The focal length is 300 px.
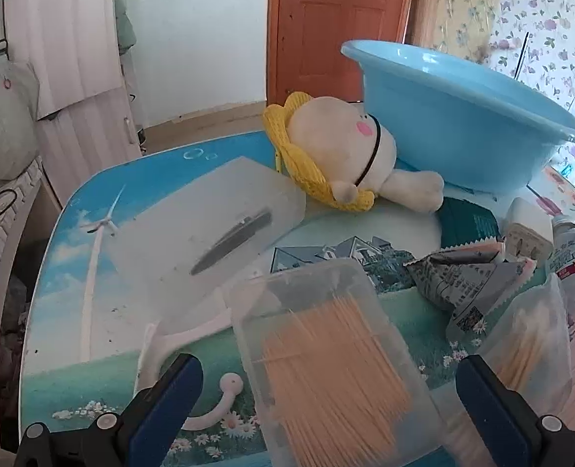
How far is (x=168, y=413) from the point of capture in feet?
0.25

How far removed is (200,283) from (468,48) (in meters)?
1.85

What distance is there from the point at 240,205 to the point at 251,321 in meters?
0.06

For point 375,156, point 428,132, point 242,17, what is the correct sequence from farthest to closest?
point 242,17, point 428,132, point 375,156

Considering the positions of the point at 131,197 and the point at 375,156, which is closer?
the point at 375,156

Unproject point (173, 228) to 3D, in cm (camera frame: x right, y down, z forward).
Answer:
(-6.1, -0.4, 15.4)

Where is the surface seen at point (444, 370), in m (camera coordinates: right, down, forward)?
(0.074, 0.064, 0.120)

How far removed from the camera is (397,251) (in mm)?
177

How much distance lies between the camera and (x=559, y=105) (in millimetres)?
212

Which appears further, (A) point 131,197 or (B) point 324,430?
(A) point 131,197

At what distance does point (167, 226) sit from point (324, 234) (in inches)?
3.71

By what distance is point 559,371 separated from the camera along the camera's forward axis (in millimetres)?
71

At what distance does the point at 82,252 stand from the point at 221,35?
1.48m

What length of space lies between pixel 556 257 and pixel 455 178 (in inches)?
4.12

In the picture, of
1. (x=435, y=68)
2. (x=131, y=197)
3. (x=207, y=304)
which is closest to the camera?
(x=207, y=304)

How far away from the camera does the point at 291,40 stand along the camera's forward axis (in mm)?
1407

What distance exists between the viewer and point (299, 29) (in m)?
1.37

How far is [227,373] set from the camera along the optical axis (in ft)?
0.41

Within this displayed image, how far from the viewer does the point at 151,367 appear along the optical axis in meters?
0.12

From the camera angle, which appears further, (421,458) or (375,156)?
(375,156)

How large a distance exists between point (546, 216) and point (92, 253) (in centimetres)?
34.0

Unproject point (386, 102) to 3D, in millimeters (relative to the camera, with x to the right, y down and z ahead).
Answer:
(76, -107, 219)

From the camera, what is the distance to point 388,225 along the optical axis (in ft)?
0.64
